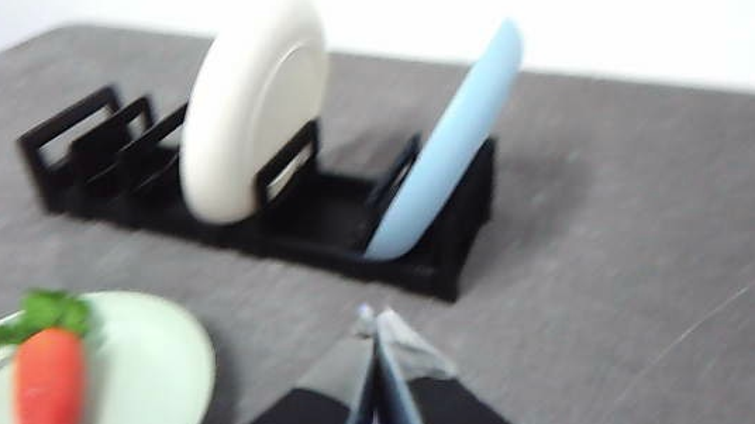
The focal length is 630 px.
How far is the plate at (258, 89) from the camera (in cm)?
46.8
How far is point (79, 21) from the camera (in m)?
1.029
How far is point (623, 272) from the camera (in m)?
0.483
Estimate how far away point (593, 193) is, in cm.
57.1
